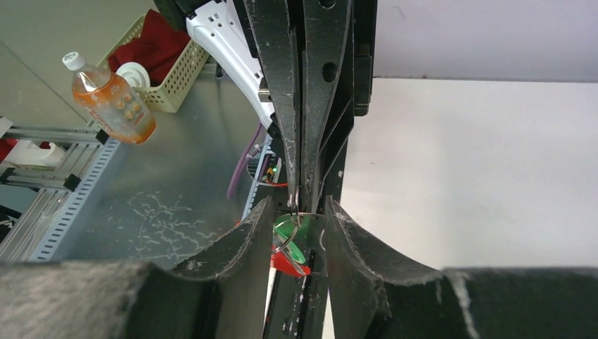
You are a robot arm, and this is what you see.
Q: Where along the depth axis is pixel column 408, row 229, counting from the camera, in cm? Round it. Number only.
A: 49
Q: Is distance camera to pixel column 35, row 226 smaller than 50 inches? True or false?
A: True.
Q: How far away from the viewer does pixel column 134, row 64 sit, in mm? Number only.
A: 699
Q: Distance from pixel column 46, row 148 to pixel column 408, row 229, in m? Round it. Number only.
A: 0.82
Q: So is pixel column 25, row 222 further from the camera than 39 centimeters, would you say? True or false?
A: True.
